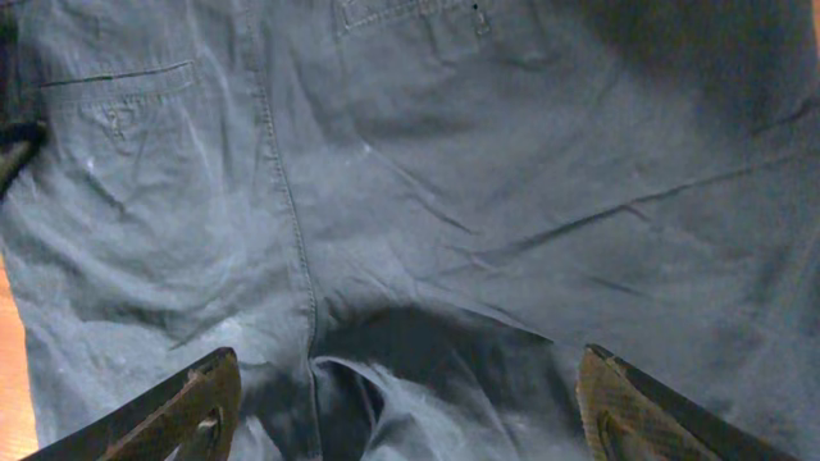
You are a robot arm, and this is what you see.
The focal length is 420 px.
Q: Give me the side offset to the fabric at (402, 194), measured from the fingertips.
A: Just about 0.3 cm to the left.
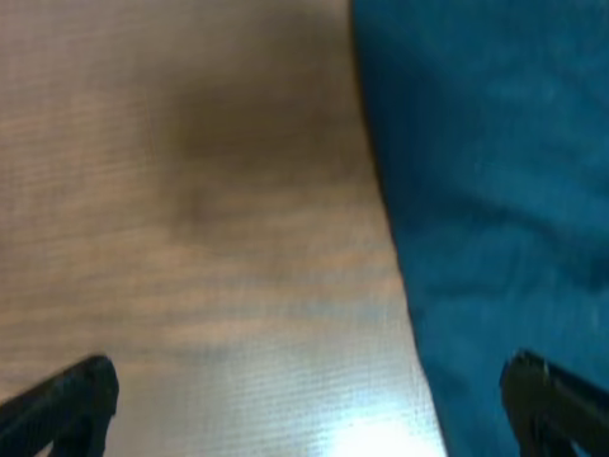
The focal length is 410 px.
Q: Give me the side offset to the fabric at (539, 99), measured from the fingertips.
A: Just about 11.8 cm to the right.
